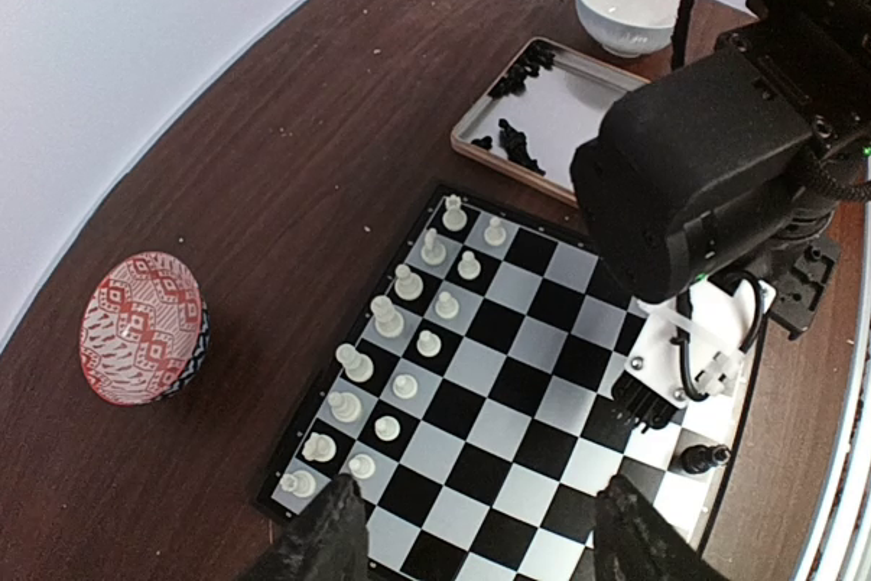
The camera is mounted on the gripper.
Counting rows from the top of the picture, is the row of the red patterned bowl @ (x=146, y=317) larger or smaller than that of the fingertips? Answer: smaller
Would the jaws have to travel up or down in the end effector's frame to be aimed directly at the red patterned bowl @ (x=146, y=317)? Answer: down
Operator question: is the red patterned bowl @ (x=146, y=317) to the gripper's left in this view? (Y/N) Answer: Y
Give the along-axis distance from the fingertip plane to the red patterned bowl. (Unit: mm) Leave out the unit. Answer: 214
